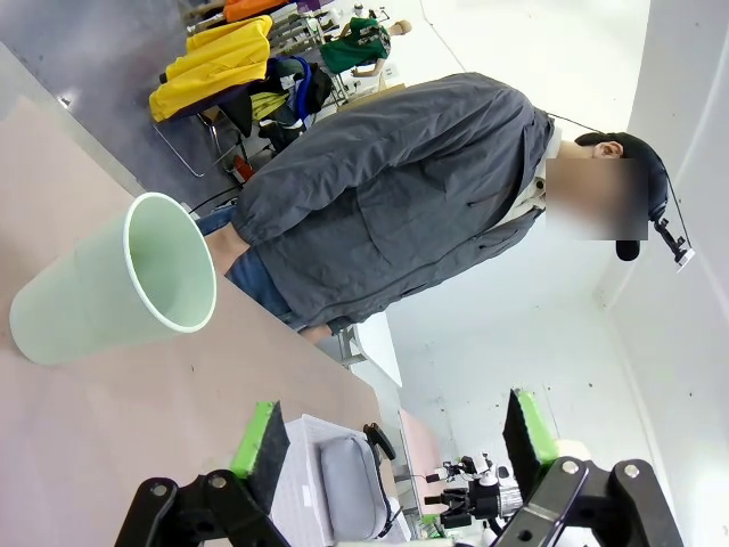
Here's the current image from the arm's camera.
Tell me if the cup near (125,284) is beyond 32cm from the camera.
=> No
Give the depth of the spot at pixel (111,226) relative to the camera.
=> Around 19.3cm
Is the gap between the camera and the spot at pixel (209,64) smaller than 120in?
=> Yes
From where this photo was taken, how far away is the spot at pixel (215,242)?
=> Around 67.5cm
